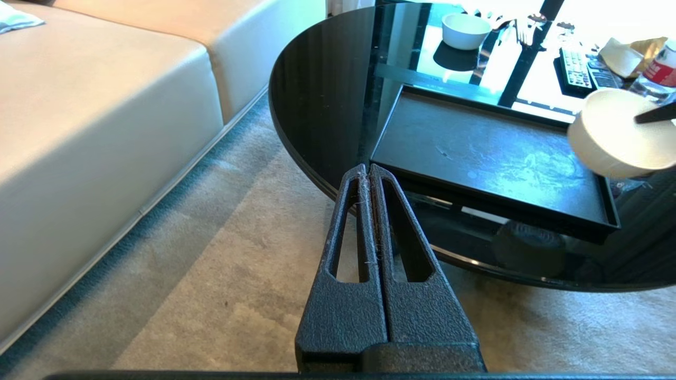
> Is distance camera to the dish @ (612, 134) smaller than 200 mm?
no
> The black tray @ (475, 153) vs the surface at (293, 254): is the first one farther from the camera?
no
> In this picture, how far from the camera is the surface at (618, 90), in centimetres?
41.6 cm
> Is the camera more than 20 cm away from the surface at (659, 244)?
yes
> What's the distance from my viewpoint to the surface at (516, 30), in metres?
0.944 m
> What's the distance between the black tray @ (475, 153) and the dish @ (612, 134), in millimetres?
195 mm
